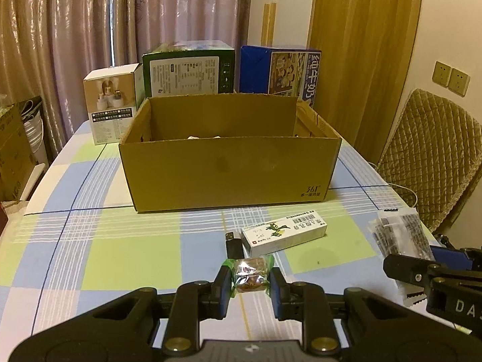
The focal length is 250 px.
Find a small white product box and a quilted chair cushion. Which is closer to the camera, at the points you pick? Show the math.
Small white product box: at (262, 238), depth ~ 34.1 cm
Quilted chair cushion: at (437, 149), depth ~ 71.1 cm
Compare the depths: 34.1 < 71.1
Closer to the camera: small white product box
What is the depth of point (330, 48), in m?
0.698
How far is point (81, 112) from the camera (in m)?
1.279
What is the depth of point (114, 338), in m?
0.056
